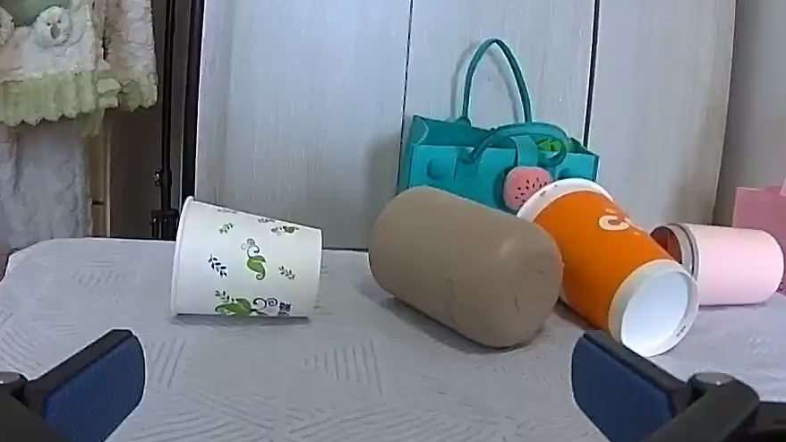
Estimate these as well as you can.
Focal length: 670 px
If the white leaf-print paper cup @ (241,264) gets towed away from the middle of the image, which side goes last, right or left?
right

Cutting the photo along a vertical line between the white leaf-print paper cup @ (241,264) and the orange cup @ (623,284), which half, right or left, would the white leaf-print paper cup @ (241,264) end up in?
left

